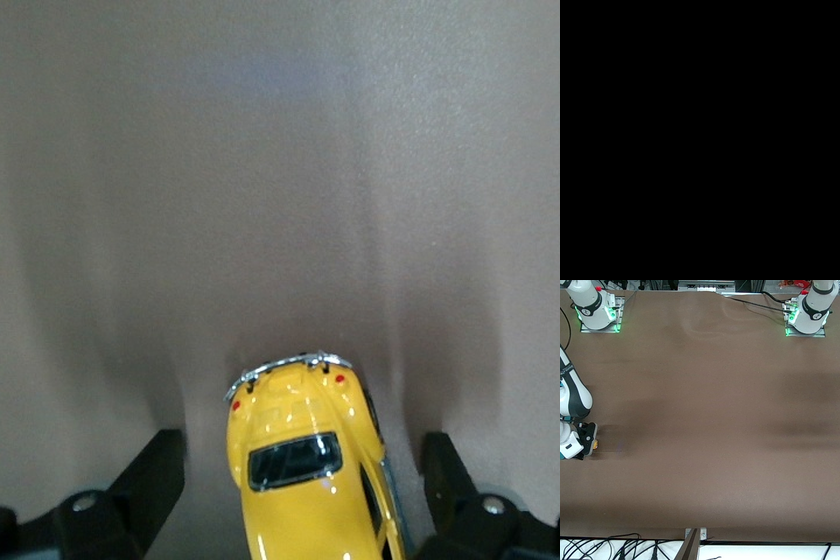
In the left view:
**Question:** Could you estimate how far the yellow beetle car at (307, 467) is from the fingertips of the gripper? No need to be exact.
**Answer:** 5 cm.

